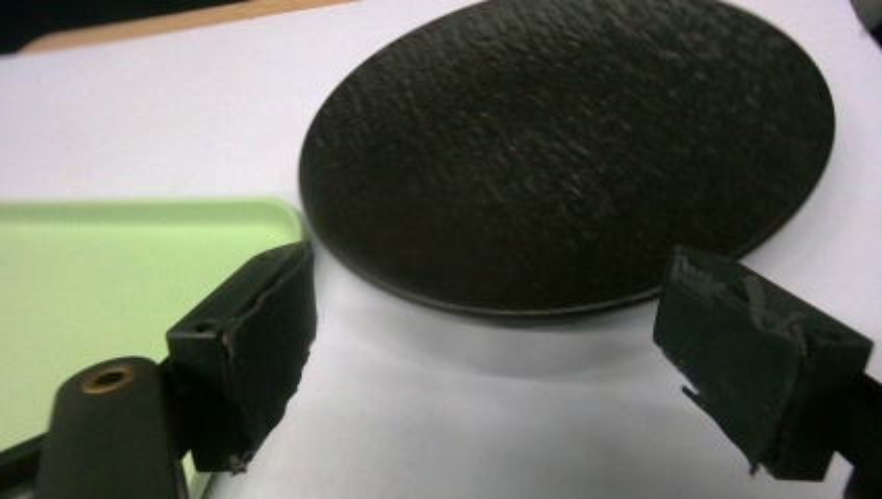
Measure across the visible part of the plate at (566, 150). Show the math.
Actual size ≈ 19.8 cm
Edges: (300, 158), (826, 158)
Size in pixels = 826 - 300 = 526 px
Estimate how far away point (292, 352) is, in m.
0.08
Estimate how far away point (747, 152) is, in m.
0.16
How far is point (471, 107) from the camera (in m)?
0.22
